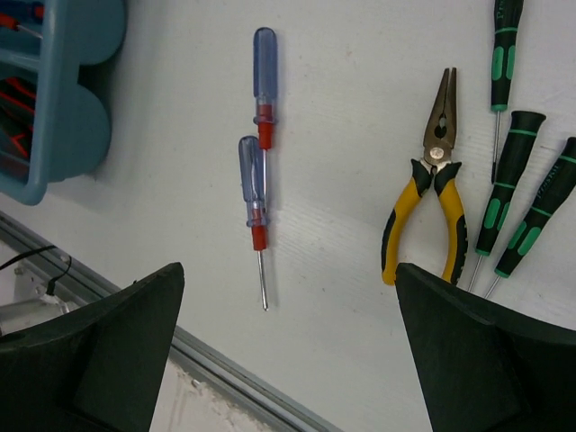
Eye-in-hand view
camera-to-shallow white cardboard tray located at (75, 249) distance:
Not visible.
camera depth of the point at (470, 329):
88 mm.
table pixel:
(342, 90)
